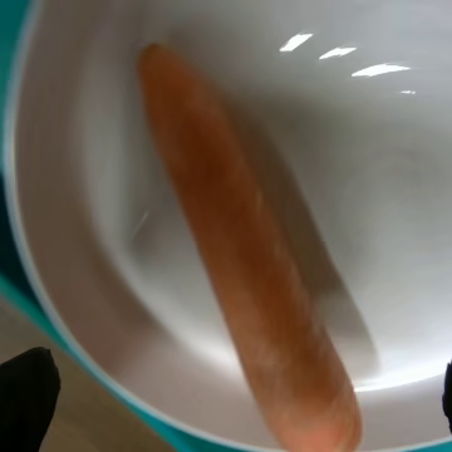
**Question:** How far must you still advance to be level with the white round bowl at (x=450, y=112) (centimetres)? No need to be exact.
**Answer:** about 4 centimetres

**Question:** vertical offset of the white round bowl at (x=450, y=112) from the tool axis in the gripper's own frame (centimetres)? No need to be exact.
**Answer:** up: 5 centimetres

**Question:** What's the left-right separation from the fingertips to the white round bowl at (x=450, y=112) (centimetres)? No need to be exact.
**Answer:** right: 5 centimetres

